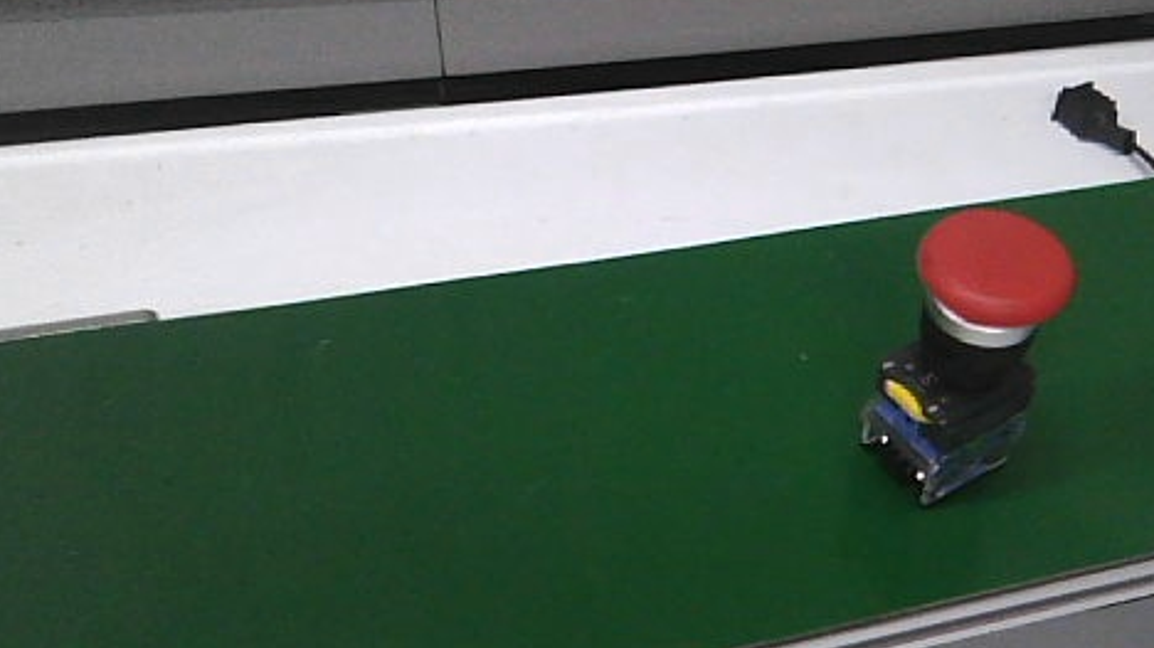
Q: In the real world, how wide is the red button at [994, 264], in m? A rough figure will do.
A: 0.04
